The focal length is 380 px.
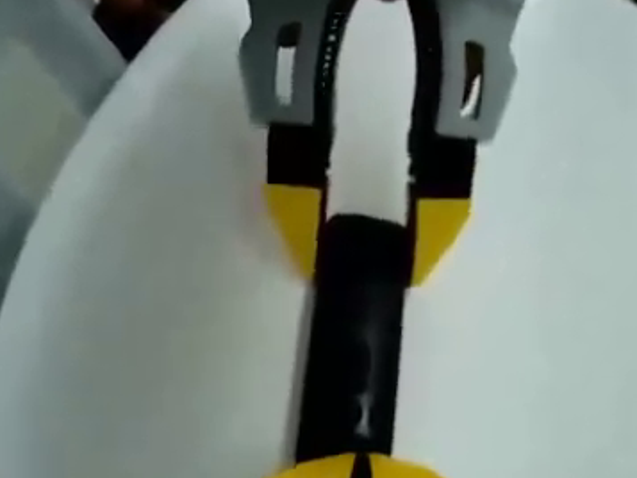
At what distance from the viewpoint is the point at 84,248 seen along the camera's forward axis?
180 millimetres

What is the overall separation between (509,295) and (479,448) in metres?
0.078

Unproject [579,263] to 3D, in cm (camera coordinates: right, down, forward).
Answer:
(14.9, 1.1, 18.0)

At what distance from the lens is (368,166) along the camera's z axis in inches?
7.96

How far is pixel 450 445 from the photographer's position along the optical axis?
14.2 centimetres

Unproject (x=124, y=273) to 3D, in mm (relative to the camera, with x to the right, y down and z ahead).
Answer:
(-100, 16, 174)

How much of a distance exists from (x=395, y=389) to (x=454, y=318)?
47mm

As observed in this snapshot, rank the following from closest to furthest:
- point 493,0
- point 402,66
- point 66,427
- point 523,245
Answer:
point 493,0, point 66,427, point 523,245, point 402,66

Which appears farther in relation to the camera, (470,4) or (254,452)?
(254,452)

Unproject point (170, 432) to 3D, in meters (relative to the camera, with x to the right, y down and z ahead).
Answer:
(-0.068, 0.084, 0.143)

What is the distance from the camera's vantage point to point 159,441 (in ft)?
0.464

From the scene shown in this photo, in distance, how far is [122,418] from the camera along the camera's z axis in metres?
0.145

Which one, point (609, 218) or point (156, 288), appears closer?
point (156, 288)

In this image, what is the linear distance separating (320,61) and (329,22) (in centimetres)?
1.4

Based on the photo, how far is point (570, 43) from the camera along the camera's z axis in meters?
0.284

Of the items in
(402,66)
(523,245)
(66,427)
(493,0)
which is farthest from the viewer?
(402,66)

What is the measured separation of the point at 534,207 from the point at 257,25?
0.177 m

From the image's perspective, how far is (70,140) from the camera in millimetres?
242

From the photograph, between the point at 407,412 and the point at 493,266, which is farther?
the point at 493,266

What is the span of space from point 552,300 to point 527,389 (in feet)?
0.167

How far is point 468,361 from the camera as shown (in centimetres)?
15.8

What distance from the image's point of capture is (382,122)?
0.710 ft

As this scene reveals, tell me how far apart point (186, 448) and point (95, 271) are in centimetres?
10.1
